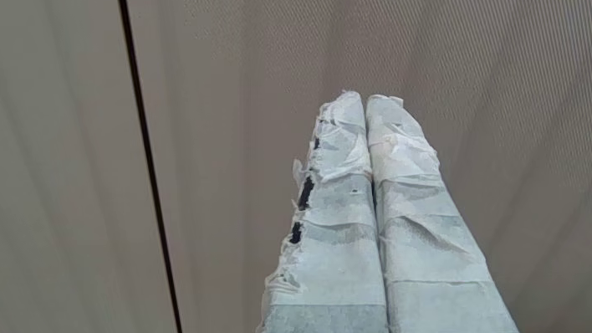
The spot at pixel (190, 210) lies at roughly 0.39 m from the camera.
Measured from the camera, the spot at pixel (583, 71) is 0.28 m away.
When the spot at pixel (390, 43) and the spot at pixel (216, 152) are compared by camera distance, the farther is the spot at pixel (216, 152).
The range from the camera to the spot at pixel (53, 283) is 0.48 m.
The spot at pixel (507, 108) sits 0.30 m from the camera.
Measured point to point, the spot at pixel (507, 108) and the spot at pixel (583, 71) are 0.04 m apart.
